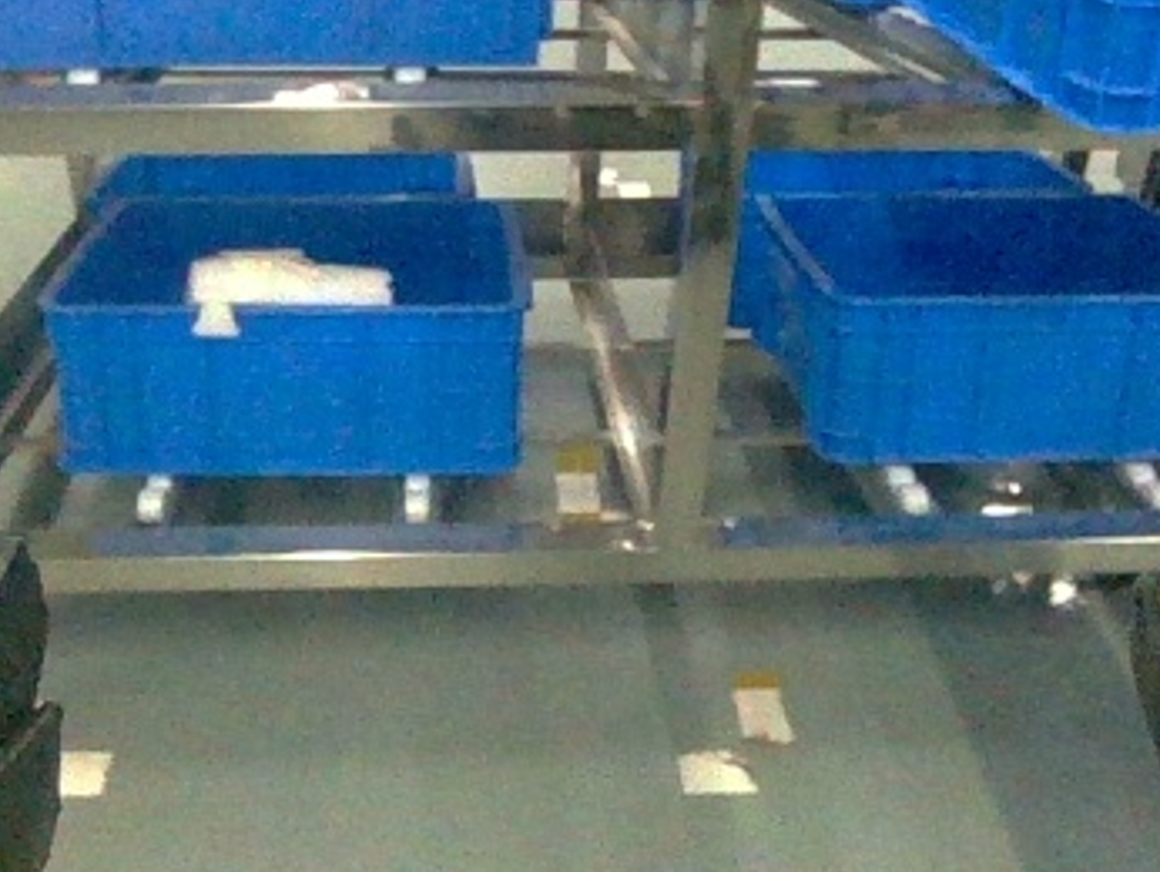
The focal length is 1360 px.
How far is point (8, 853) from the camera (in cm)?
8.9
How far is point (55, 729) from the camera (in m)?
0.097
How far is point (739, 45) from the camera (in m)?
0.905
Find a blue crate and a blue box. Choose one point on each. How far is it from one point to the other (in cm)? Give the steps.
Blue crate: at (403, 387), depth ~ 118.9 cm
Blue box: at (953, 327), depth ~ 119.5 cm
Difference in the image plane ~ 48.6 cm
Depth difference = 119.5 - 118.9 = 0.6 cm
Total distance = sqrt(difference in the image plane**2 + depth difference**2) = sqrt(48.6**2 + 0.6**2) = 48.6 cm
